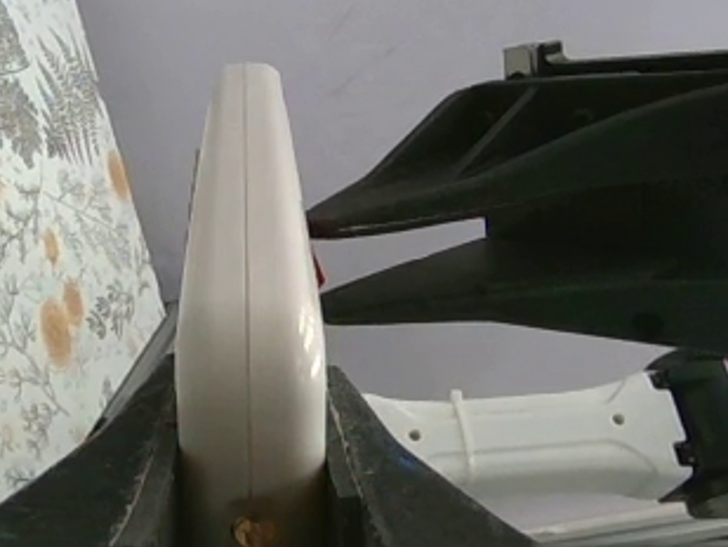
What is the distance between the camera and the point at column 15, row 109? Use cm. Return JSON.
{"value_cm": 52}
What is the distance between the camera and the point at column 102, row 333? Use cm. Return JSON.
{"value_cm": 60}
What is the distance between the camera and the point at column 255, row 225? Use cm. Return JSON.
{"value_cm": 12}
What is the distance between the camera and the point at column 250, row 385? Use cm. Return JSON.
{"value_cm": 10}
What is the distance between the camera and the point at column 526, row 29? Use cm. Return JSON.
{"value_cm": 75}
